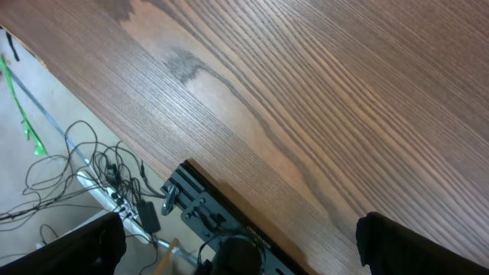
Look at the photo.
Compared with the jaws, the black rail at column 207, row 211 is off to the left.
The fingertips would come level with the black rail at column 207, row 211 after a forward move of 0.196 metres.
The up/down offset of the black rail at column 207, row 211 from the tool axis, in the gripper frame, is 0.172 metres down.
